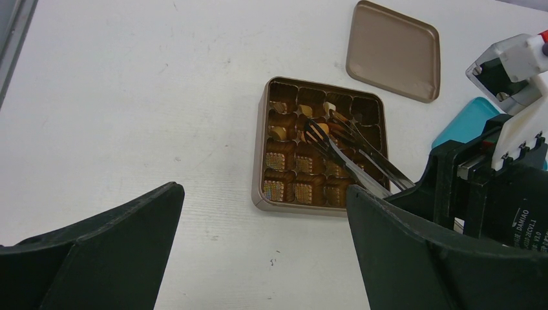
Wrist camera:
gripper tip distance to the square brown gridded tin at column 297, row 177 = 0.253 m
